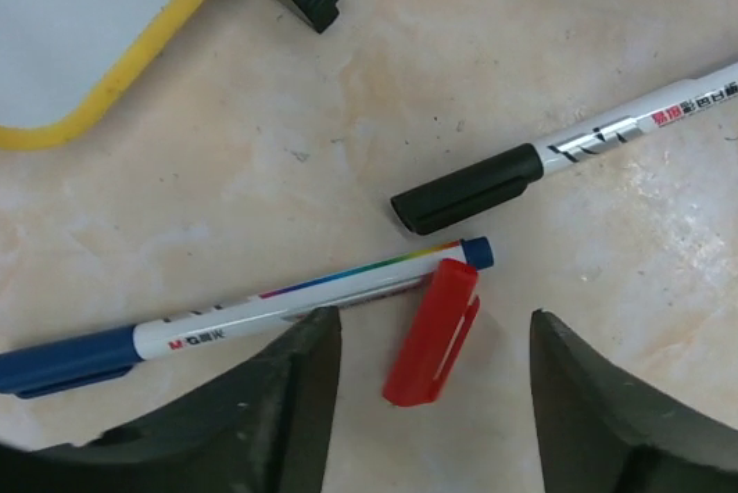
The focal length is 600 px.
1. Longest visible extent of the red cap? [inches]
1.6 inches
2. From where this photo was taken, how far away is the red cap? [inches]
6.2 inches
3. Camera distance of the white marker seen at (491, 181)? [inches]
6.4 inches
